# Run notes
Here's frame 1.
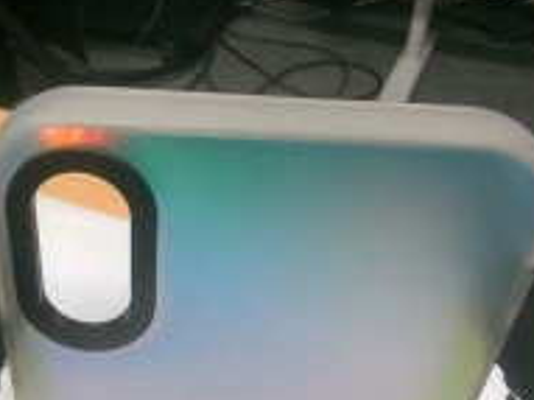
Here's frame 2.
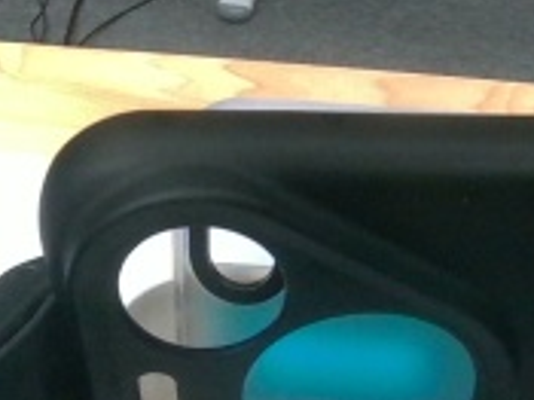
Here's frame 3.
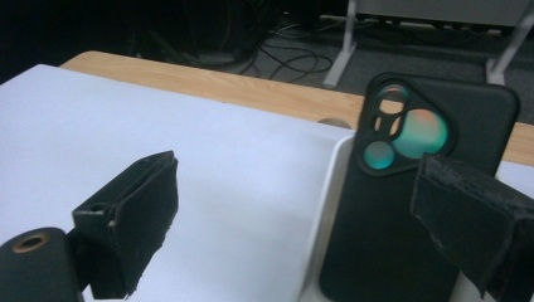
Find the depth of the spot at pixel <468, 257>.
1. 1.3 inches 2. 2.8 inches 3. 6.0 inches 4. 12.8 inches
2. 2.8 inches
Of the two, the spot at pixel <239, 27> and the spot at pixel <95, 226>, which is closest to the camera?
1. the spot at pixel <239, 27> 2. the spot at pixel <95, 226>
2. the spot at pixel <95, 226>
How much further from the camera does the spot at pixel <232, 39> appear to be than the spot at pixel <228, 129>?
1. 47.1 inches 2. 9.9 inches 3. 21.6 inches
1. 47.1 inches
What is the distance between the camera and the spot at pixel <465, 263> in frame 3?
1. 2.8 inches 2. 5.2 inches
1. 2.8 inches
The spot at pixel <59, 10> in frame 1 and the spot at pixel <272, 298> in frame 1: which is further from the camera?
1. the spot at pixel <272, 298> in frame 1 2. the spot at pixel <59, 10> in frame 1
2. the spot at pixel <59, 10> in frame 1
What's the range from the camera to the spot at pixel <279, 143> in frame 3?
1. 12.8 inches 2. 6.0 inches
1. 12.8 inches
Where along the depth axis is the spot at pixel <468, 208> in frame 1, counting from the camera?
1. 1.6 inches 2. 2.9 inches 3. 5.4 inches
2. 2.9 inches
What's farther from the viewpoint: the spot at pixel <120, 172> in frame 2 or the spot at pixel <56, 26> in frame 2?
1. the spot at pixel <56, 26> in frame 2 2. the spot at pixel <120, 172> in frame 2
1. the spot at pixel <56, 26> in frame 2
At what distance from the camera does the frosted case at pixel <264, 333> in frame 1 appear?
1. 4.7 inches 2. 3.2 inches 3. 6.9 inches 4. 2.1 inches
2. 3.2 inches
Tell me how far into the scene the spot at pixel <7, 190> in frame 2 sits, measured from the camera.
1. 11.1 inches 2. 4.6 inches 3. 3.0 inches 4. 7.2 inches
1. 11.1 inches
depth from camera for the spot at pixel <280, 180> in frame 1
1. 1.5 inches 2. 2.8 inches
2. 2.8 inches
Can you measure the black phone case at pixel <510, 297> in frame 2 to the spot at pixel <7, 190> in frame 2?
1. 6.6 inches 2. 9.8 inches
2. 9.8 inches
